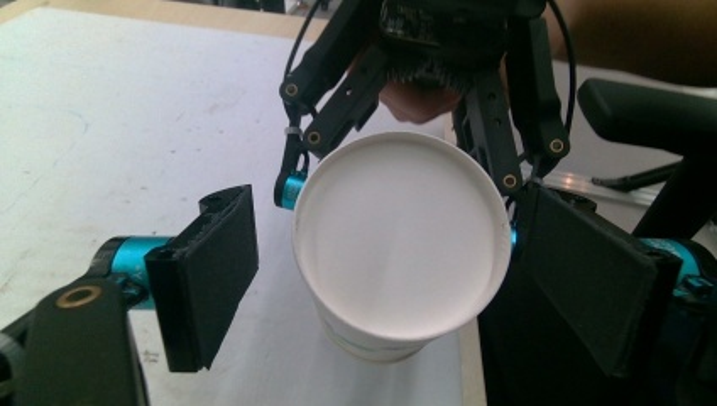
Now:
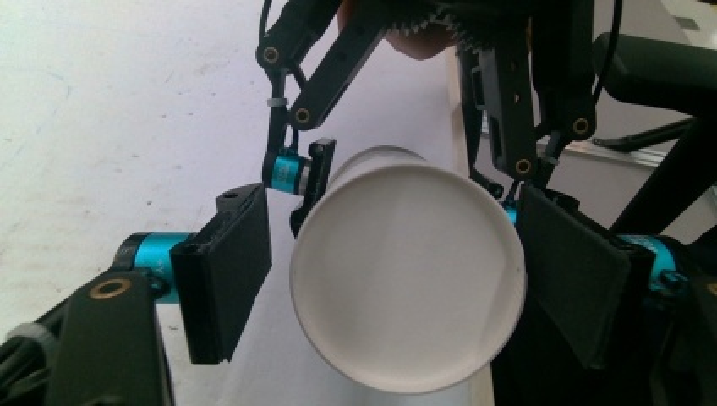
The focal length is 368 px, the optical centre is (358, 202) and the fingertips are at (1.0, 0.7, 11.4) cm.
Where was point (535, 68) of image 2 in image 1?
[512, 106]
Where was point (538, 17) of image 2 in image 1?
[513, 65]
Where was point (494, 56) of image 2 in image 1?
[476, 93]
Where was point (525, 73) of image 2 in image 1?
[502, 104]
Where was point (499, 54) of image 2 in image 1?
[479, 90]
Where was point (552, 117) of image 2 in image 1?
[532, 145]
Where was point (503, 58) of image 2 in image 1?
[482, 92]
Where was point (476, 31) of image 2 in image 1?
[459, 72]
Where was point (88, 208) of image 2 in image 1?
[96, 237]
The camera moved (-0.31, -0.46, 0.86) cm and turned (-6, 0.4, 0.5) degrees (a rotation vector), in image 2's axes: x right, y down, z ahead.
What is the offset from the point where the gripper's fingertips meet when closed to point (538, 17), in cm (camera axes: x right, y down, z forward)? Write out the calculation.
Match in image 1: (513, 65)
Lens distortion: small
With the camera's turn undone = (513, 65) rotated by (6, -0.4, -0.5) degrees = (516, 18)
Disparity in x = 516 - 538 = -22 px
Pixels from centre = 516 - 358 = 158 px
Depth = (focal length × move right - pixels from centre × move ahead) / disparity = (368 × (-0.31) - 158 × 0.86) / (-22) = (-114.08 - 135.88) / (-22) = -249.96 / (-22) = 11.4 cm
Right of the camera = (x - centre x) × depth / focal length = (538 - 358) × 11.4 / 368 = 5.6 cm
Down from the camera = (y - centre y) × depth / focal length = (17 - 202) × 11.4 / 368 = -5.7 cm
Offset = (right, down, depth) - fingertips = (5.6, -5.7, 11.4) - (1.0, 0.7, 11.4) = (4.6, -6.4, 0.0) cm
Would closing now pinch that exact spot? no
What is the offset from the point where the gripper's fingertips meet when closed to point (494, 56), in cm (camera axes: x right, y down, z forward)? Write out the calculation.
Match in image 1: (476, 93)
Lens distortion: small
With the camera's turn undone = (476, 93) rotated by (6, -0.4, -0.5) degrees = (476, 49)
Disparity in x = 476 - 494 = -18 px
Pixels from centre = 476 - 358 = 118 px
Depth = (focal length × move right - pixels from centre × move ahead) / disparity = (368 × (-0.31) - 118 × 0.86) / (-18) = (-114.08 - 101.48) / (-18) = -215.56 / (-18) = 12.0 cm
Right of the camera = (x - centre x) × depth / focal length = (494 - 358) × 12.0 / 368 = 4.4 cm
Down from the camera = (y - centre y) × depth / focal length = (56 - 202) × 12.0 / 368 = -4.8 cm
Offset = (right, down, depth) - fingertips = (4.4, -4.8, 12.0) - (1.0, 0.7, 11.4) = (3.4, -5.5, 0.6) cm
Would closing now pinch that exact spot? no
